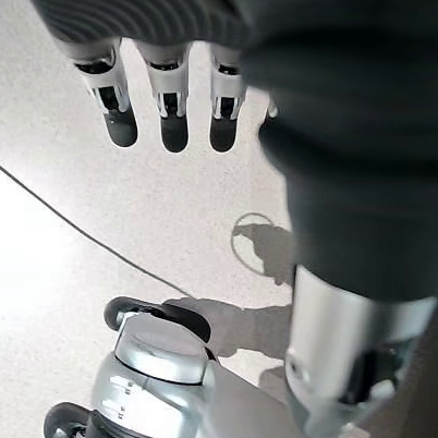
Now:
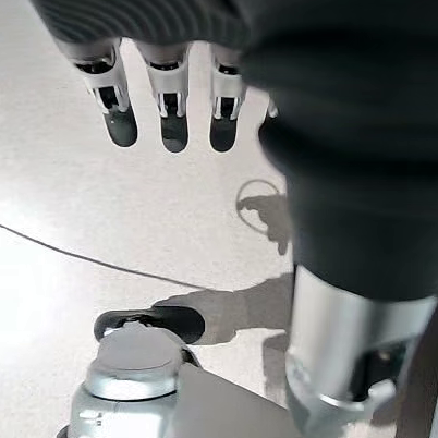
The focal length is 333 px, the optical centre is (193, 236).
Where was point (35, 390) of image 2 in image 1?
[36, 361]
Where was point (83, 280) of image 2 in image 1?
[104, 265]
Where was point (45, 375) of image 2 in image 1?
[49, 348]
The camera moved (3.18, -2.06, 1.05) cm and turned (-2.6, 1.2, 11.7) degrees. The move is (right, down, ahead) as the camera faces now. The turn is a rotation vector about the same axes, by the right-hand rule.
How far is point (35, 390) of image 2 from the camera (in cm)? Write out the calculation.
Match in image 1: (36, 361)
Lens distortion: small
Without the rotation = (36, 361) rotated by (2.6, -1.2, -11.7) degrees = (57, 375)
Parallax in x = 57 - 35 = 22 px
Pixels from centre = 57 - 193 = -136 px
Depth = (focal length × move right - pixels from centre × move ahead) / parallax = (333 × 3.18 - (-136) × 1.05) / 22 = (1058.94 - (-142.8)) / 22 = 1201.74 / 22 = 54.6 cm
